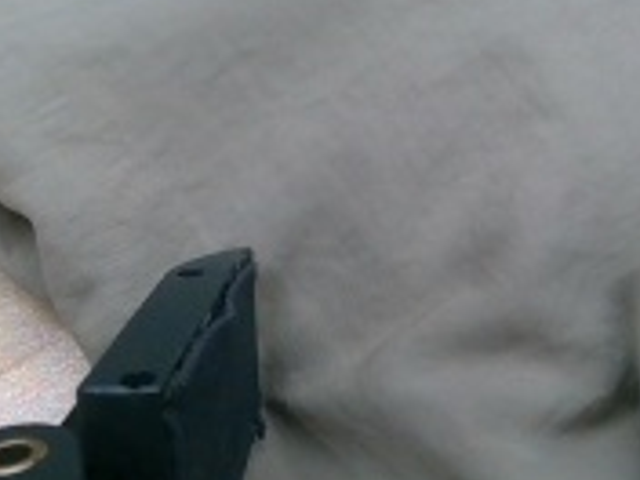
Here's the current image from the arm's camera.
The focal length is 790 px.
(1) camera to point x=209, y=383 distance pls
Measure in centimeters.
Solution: I'd say 7.7 centimeters.
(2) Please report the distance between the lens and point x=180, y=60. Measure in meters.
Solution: Around 0.124 meters.
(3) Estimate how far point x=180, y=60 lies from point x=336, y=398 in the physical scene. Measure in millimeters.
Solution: Best guess: 60 millimeters.
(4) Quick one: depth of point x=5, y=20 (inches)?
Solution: About 5.2 inches.
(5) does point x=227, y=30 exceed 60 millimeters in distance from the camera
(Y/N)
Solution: Y
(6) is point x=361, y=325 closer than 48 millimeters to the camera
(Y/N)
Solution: N
